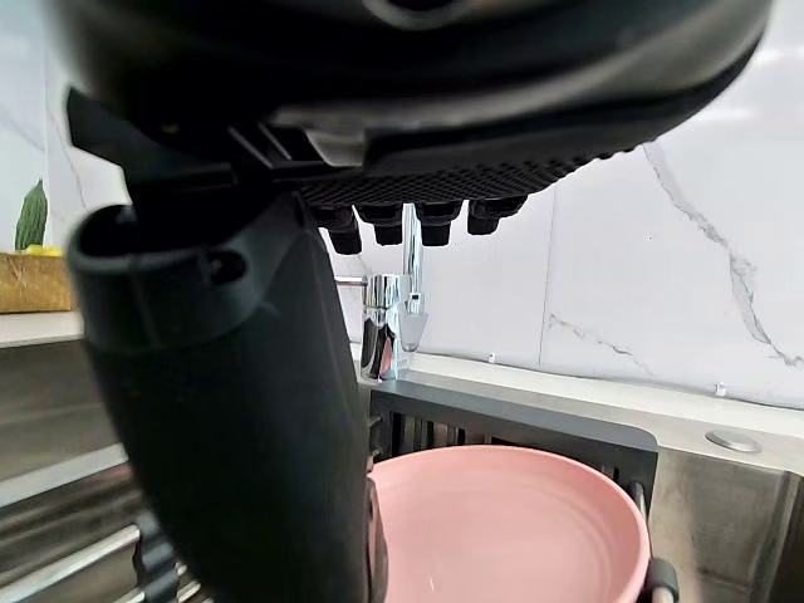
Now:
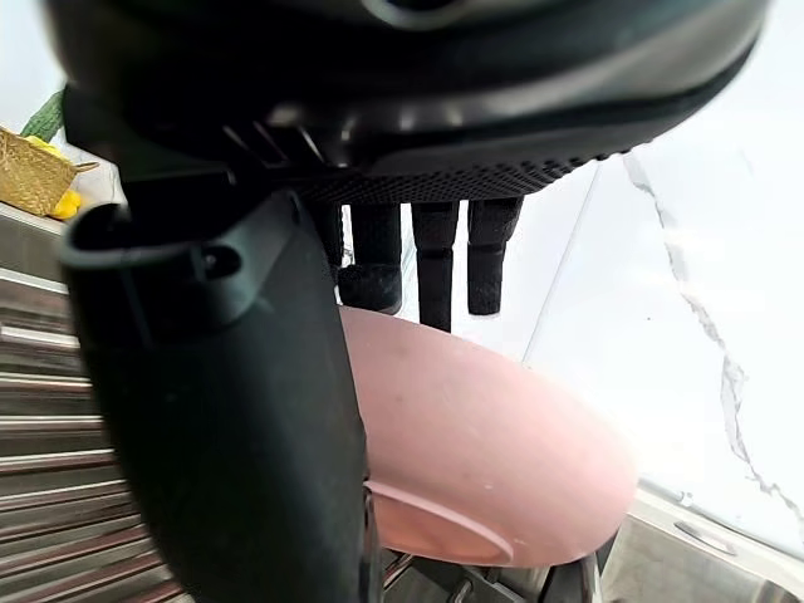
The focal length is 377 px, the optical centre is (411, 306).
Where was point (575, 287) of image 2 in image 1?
[574, 228]
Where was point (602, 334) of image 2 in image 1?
[610, 266]
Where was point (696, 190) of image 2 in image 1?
hidden
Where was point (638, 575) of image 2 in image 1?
[681, 491]
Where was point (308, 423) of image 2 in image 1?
on the gripper
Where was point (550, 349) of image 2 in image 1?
[567, 293]
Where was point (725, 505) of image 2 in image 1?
[756, 385]
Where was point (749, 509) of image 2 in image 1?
[778, 383]
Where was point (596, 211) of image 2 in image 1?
hidden
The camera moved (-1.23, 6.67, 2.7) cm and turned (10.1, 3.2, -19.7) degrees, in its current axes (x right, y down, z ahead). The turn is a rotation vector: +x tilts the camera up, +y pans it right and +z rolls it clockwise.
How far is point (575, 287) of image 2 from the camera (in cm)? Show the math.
In image 1: (574, 228)
Lens distortion: small
Corrected for the turn = (574, 228) rotated by (-10.1, -3.2, 19.7) degrees = (554, 349)
Parallax in y = 349 - 287 = 62 px
Pixels from centre = 349 - 306 = 43 px
Depth = (focal length · move down - pixels from centre · move ahead) / parallax = (377 · 6.67 - 43 · 2.7) / 62 = (2514.59 - 116.1) / 62 = 2398.49 / 62 = 38.7 cm
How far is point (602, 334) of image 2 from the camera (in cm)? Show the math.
In image 1: (610, 266)
Lens distortion: small
Corrected for the turn = (610, 266) rotated by (-10.1, -3.2, 19.7) degrees = (577, 396)
Parallax in y = 396 - 334 = 62 px
Pixels from centre = 396 - 306 = 90 px
Depth = (focal length · move down - pixels from centre · move ahead) / parallax = (377 · 6.67 - 90 · 2.7) / 62 = (2514.59 - 243) / 62 = 2271.59 / 62 = 36.6 cm
